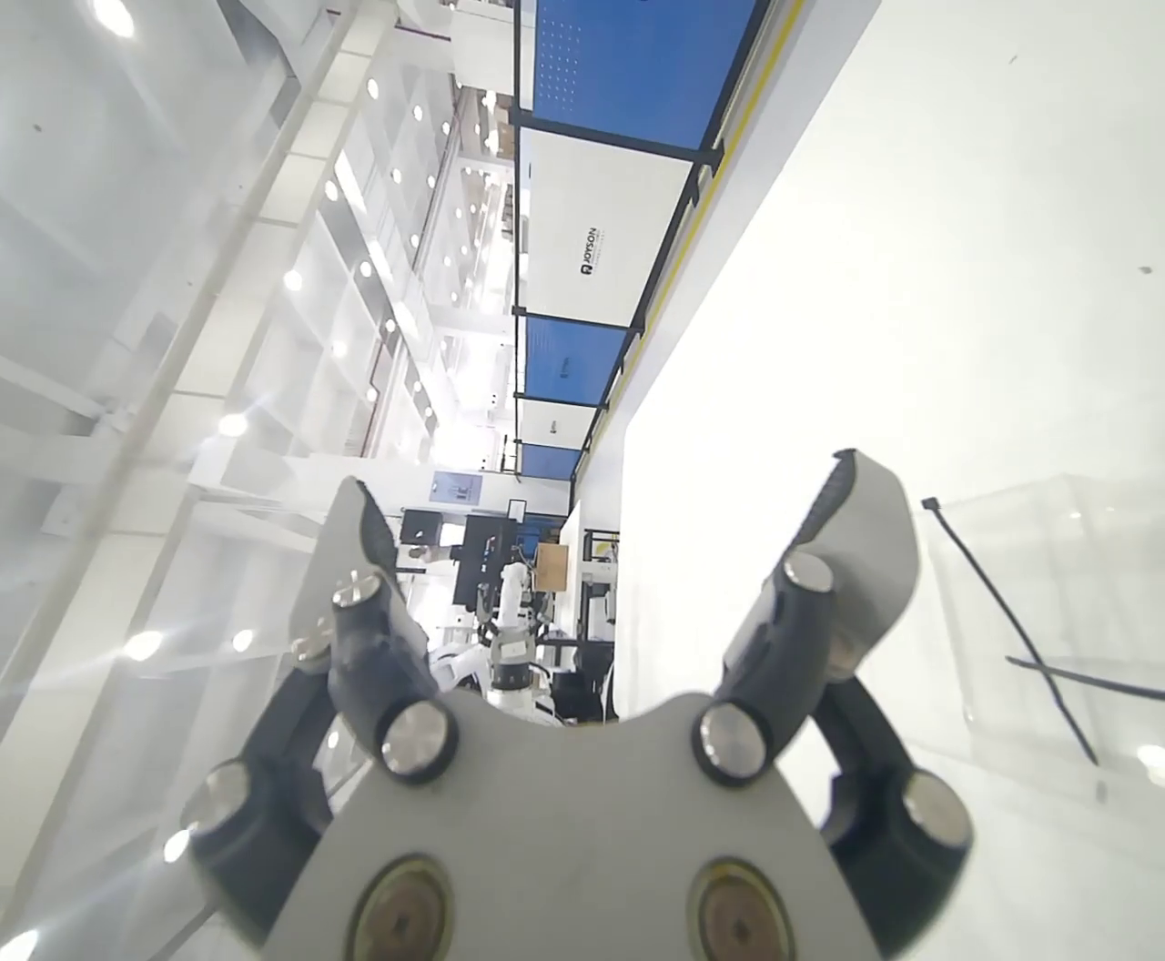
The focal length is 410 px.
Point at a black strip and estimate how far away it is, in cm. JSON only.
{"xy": [693, 155], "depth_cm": 216.8}
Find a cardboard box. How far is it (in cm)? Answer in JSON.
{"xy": [552, 555], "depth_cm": 203.9}
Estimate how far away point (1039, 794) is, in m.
0.152
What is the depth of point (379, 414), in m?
4.694
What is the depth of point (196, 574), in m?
3.002
